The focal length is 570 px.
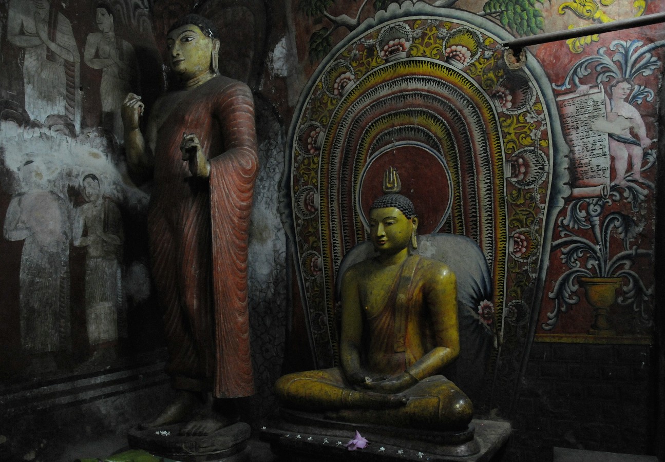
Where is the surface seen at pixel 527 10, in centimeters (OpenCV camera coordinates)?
(114, -130, 334)

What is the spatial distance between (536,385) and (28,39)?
363 centimetres

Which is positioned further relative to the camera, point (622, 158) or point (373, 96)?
point (373, 96)

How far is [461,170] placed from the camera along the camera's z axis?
351 centimetres

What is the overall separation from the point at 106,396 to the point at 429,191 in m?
2.45

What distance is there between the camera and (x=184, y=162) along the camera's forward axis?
3.35 m

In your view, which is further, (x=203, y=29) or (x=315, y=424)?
(x=203, y=29)

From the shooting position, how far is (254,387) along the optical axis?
3941mm

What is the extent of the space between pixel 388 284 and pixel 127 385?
1917 millimetres

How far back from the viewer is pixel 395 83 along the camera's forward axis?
146 inches

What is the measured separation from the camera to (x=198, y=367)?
3.29 m

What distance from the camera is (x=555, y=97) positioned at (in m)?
3.25

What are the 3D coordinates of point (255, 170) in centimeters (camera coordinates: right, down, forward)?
(-45, -35, 334)

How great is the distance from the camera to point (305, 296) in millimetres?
3973

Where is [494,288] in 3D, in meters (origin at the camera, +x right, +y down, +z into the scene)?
(0.96, 0.34, 3.37)

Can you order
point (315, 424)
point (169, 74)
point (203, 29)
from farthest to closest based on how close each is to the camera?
point (169, 74) > point (203, 29) > point (315, 424)

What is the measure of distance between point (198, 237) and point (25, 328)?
1132 mm

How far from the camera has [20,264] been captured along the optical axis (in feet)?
10.8

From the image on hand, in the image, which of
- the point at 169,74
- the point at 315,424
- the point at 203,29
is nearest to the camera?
the point at 315,424

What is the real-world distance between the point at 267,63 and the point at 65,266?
1.99m

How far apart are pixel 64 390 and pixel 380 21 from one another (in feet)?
10.1

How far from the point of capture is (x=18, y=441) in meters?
3.15

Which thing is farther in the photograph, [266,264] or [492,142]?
[266,264]
